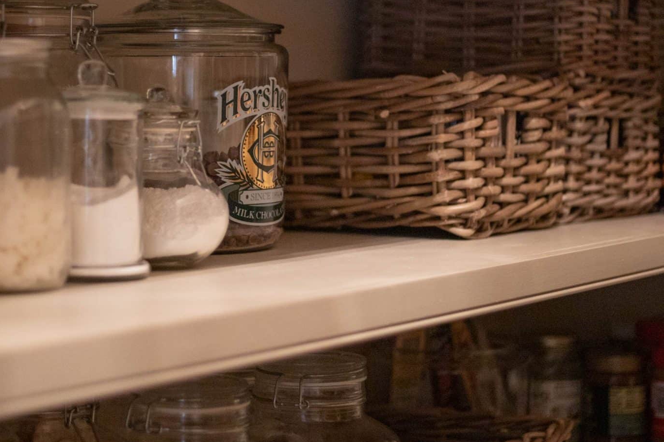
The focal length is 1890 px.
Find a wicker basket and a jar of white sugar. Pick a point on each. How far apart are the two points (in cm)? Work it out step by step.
Wicker basket: pixel (429, 153), depth: about 175.9 cm
Jar of white sugar: pixel (19, 170), depth: about 135.2 cm
Offset across the image: about 33.2 cm
Depth offset = 175.9 - 135.2 = 40.7 cm
Straight-line distance = sqrt(offset across the image^2 + depth offset^2) = sqrt(33.2^2 + 40.7^2) = 52.5 cm
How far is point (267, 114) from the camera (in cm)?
165.4
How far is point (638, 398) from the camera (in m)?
2.154
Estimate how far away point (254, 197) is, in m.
1.637
